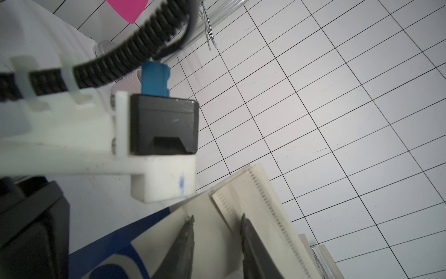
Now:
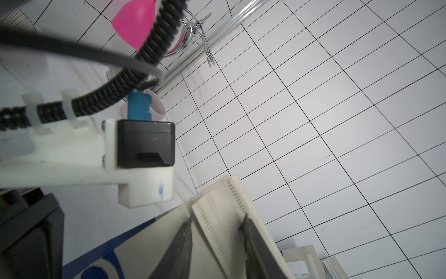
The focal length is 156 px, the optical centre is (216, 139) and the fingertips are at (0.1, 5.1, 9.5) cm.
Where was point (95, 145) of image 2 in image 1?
[102, 126]
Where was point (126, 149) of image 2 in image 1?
[140, 131]
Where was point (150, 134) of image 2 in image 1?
[170, 114]
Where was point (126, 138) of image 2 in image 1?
[142, 118]
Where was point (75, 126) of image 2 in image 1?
[78, 101]
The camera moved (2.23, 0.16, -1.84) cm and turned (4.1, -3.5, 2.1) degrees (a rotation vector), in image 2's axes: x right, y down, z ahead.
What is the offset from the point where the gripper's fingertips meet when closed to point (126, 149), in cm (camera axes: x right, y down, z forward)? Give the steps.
In image 1: (140, 131)
Lens distortion: small
Without the rotation = (140, 131) rotated by (-4.1, 3.5, -2.1) degrees = (151, 145)
Shift in x = 151 - 126 = 25 px
Pixels from centre = 151 - 216 = -65 px
Depth = (focal length × move right - pixels from centre × move ahead) / shift = (156 × 2.23 - (-65) × (-1.84)) / 25 = (347.88 - 119.6) / 25 = 228.28 / 25 = 9.1 cm
Right of the camera = (x - centre x) × depth / focal length = (126 - 216) × 9.1 / 156 = -5.2 cm
Down from the camera = (y - centre y) × depth / focal length = (149 - 139) × 9.1 / 156 = 0.6 cm
From the fingertips = (right, down, depth) - fingertips = (-5.2, 0.6, 9.1) - (0.1, 5.1, 9.5) = (-5.3, -4.5, -0.4) cm
Between the fingers? no
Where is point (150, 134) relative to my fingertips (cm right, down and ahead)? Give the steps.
In image 1: (170, 114)
Lens distortion: small
Without the rotation = (170, 114) rotated by (-4.1, 3.5, -2.1) degrees = (180, 127)
Shift in x = 180 - 150 = 30 px
Pixels from centre = 180 - 216 = -36 px
Depth = (focal length × move right - pixels from centre × move ahead) / shift = (156 × 2.23 - (-36) × (-1.84)) / 30 = (347.88 - 66.24) / 30 = 281.64 / 30 = 9.4 cm
Right of the camera = (x - centre x) × depth / focal length = (150 - 216) × 9.4 / 156 = -4.0 cm
Down from the camera = (y - centre y) × depth / focal length = (134 - 139) × 9.4 / 156 = -0.3 cm
From the fingertips = (right, down, depth) - fingertips = (-4.0, -0.3, 9.4) - (0.1, 5.1, 9.5) = (-4.1, -5.4, -0.1) cm
Between the fingers? no
